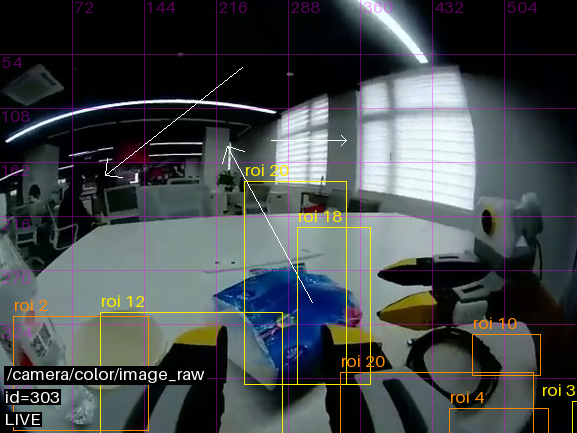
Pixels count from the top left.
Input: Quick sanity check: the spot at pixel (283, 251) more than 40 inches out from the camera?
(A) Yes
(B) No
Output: (B)
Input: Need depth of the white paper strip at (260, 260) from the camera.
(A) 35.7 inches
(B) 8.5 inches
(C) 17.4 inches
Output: (C)
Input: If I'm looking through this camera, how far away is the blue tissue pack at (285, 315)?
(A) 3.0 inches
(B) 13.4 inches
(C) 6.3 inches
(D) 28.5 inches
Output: (C)
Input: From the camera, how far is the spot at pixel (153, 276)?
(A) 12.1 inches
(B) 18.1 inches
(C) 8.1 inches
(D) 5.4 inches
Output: (A)
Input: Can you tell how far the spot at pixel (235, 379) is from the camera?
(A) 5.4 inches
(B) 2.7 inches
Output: (A)
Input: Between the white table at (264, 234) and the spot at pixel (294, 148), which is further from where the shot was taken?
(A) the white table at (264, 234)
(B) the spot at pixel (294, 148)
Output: (B)
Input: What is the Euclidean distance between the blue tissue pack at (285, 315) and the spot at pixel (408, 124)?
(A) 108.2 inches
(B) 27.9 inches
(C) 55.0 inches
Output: (A)
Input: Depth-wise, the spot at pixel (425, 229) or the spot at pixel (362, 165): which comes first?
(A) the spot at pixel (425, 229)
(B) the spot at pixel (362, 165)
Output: (A)
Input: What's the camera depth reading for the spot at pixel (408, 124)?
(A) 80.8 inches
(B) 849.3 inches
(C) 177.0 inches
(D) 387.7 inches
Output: (A)
